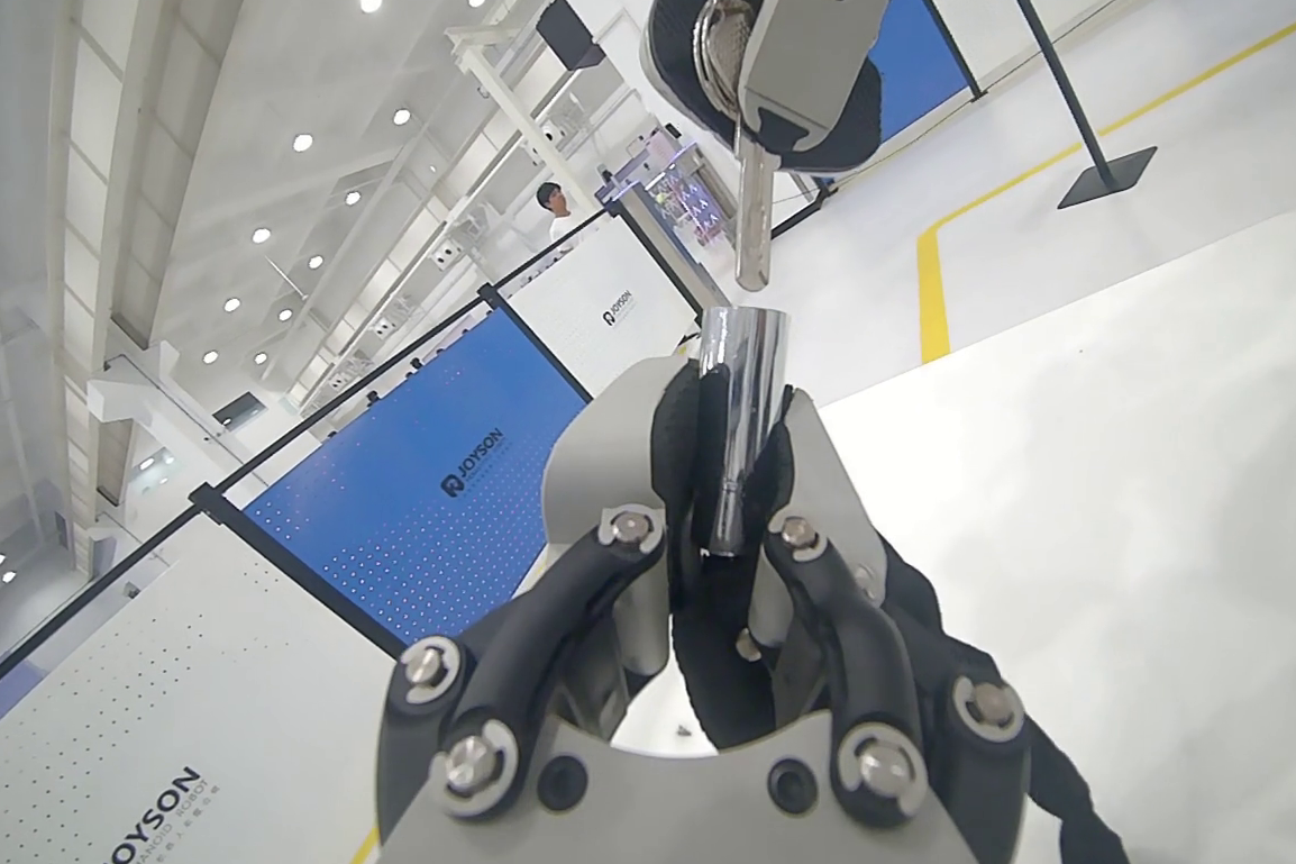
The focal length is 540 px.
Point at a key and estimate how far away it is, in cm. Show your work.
Location: (754, 219)
Endpoints: (754, 291), (756, 143)
Apparent size = √((756 - 754)² + (291 - 143)²) = 148 px
Physical size ≈ 3.0 cm
Depth = focal length × physical size / apparent size = 540 × 3.0 / 148 = 10.9 cm
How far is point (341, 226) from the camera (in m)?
6.343
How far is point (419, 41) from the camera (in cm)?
509.4
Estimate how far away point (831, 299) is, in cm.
296.9
